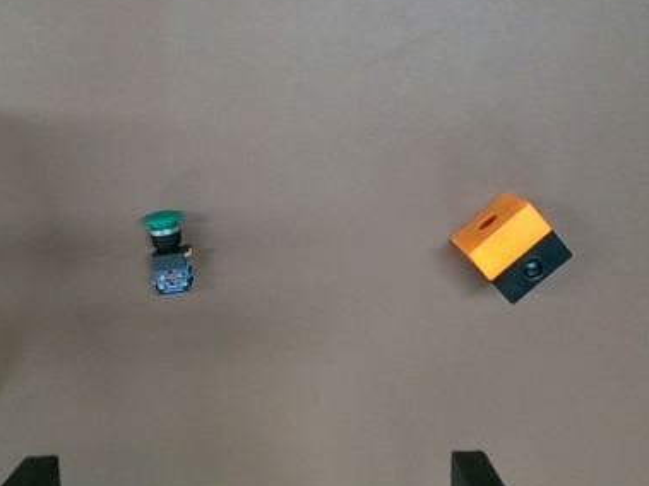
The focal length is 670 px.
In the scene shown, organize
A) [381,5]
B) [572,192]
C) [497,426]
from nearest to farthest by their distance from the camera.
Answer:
1. [381,5]
2. [572,192]
3. [497,426]

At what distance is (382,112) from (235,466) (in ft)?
1.326

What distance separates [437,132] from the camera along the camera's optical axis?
2.111 ft

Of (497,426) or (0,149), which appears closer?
(0,149)

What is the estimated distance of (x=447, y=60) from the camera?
62.9 centimetres

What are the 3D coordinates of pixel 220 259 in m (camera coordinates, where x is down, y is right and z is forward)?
(0.016, -0.105, 0.665)

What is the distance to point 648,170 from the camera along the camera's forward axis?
0.658m

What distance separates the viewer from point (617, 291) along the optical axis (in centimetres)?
68.4

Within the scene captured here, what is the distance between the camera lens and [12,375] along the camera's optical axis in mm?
685

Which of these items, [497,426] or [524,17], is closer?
[524,17]

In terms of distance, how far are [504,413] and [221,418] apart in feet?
0.979

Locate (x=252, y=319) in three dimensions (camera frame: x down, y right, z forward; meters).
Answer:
(0.078, -0.074, 0.680)

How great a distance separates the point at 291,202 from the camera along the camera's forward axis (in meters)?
0.654

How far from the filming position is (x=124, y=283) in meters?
0.668

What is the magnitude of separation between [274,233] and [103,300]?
0.189 m

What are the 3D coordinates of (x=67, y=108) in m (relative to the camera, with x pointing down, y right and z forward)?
(-0.130, -0.249, 0.627)

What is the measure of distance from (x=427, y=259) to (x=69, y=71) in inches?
15.53

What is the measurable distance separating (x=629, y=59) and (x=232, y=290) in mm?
446

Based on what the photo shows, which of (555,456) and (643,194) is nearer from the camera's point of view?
(643,194)

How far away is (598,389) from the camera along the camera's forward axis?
0.707m

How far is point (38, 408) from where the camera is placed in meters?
0.694

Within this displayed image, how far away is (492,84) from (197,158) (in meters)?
0.292

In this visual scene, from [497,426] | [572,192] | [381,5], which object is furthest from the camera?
[497,426]
